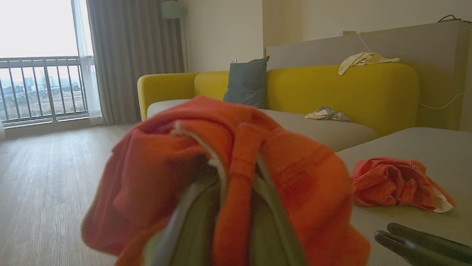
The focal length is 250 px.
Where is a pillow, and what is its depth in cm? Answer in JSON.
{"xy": [246, 87], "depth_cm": 196.3}
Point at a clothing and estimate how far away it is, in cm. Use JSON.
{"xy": [365, 58], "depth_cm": 145.7}
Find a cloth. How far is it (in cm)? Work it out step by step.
Location: (392, 182)
Edges: (402, 205), (406, 160)
Span in pixels = √((406 - 402)² + (205 - 160)²) = 45 px
True span ≈ 9.5 cm
Depth = focal length · true span / span in pixels = 250 · 9.5 / 45 = 52.8 cm
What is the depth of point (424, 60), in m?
1.322
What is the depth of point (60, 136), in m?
2.786
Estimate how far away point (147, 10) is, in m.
3.305
